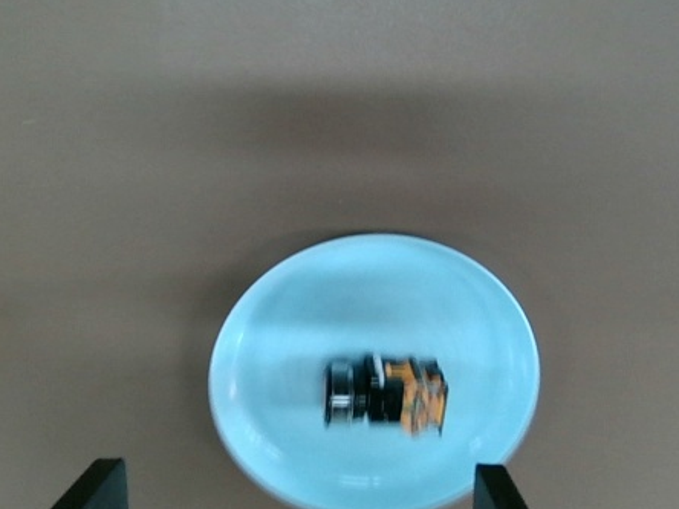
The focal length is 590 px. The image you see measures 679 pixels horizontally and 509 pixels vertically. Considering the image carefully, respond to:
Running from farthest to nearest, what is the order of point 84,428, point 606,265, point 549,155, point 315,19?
point 84,428
point 606,265
point 549,155
point 315,19

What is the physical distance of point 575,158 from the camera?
30.8cm

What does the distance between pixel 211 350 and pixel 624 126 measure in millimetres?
254

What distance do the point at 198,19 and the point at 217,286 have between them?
0.14 meters

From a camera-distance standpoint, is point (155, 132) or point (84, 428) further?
point (84, 428)

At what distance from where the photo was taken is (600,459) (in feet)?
1.22

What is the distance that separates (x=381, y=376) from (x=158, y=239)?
141mm

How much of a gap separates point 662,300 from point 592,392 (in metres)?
0.07

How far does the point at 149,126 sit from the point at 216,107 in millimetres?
35

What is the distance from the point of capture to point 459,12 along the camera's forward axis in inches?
11.11

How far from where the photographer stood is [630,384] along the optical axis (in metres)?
0.35

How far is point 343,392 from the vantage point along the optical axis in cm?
32.0

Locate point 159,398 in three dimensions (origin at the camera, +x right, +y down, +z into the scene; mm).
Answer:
(-106, 85, 349)

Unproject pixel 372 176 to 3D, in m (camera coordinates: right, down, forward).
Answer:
(0.017, -0.040, 0.308)

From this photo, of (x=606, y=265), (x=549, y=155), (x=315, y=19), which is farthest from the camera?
(x=606, y=265)

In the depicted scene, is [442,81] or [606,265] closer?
[442,81]

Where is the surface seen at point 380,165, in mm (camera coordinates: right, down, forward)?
(21, -46, 307)

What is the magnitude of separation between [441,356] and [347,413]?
6.5cm

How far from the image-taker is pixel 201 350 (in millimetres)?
339

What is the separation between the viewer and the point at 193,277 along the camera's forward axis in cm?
32.5

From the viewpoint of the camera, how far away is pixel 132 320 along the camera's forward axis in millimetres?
332

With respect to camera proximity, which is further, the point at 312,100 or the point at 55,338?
the point at 55,338

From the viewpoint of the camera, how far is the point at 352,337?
33.9cm
